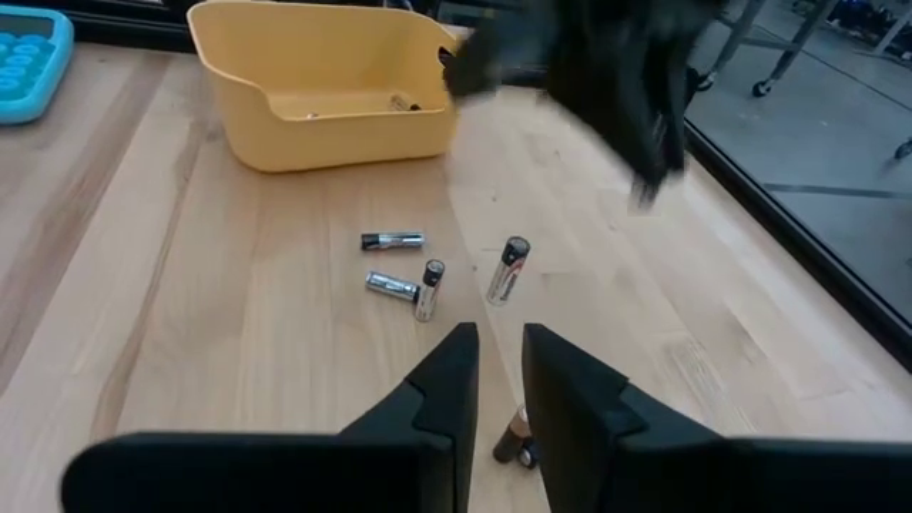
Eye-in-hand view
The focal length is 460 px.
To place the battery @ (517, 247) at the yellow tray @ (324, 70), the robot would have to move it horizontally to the left in the image.
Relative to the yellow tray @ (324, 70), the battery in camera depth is closer.
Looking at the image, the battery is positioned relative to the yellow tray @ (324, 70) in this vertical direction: down.
